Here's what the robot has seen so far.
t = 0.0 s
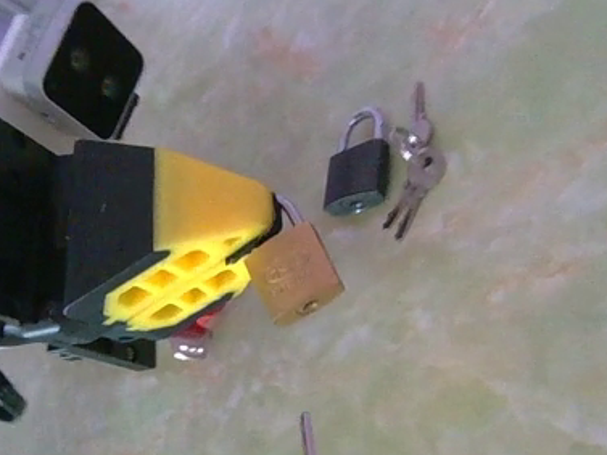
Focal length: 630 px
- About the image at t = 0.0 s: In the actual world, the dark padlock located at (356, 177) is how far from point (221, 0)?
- 283 mm.
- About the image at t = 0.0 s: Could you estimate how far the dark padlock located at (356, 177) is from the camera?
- 280 mm.
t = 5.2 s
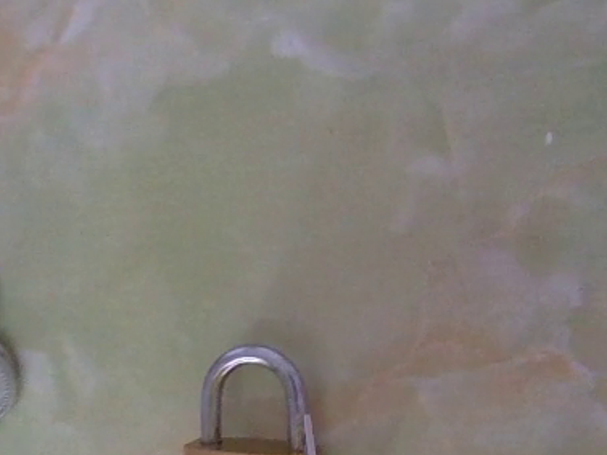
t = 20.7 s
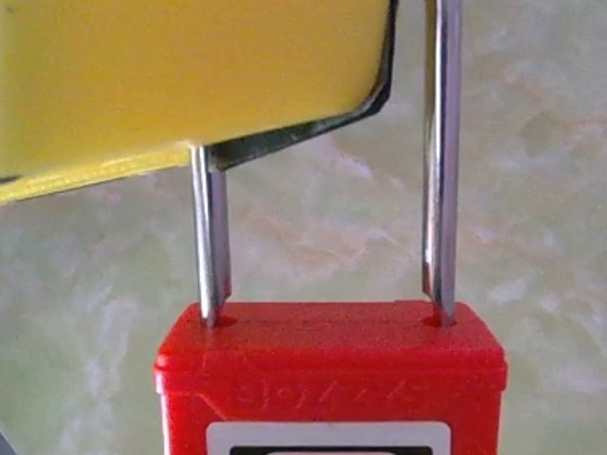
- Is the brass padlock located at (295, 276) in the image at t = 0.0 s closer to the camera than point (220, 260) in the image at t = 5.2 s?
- No.
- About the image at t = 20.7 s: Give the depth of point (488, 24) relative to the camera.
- 272 mm.
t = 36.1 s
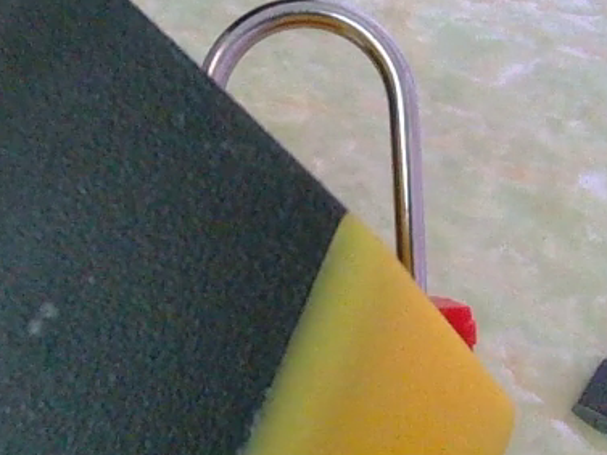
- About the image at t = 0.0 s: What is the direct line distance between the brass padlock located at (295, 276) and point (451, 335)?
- 71 mm.
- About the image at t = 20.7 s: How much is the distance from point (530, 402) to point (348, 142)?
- 130 mm.
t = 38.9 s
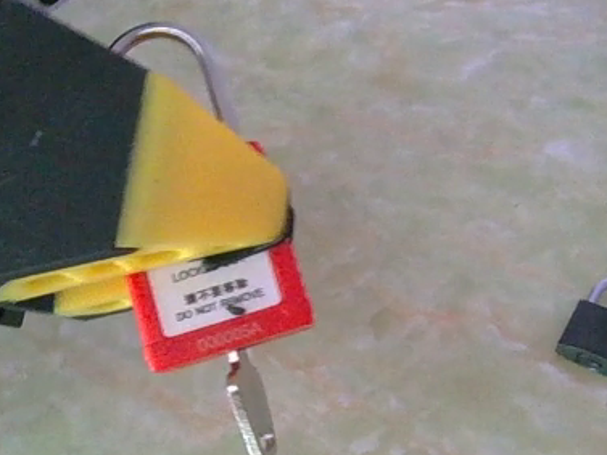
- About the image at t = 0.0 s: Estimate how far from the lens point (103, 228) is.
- 195 mm.
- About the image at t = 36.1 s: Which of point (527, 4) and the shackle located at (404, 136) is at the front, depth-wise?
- The shackle located at (404, 136).
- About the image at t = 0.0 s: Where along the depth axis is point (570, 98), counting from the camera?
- 231 mm.
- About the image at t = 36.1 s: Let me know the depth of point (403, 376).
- 59 mm.
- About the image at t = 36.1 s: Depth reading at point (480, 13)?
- 445 mm.
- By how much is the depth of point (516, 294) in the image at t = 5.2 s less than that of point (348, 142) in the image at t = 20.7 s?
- 168 mm.
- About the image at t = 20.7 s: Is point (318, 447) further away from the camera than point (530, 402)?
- No.
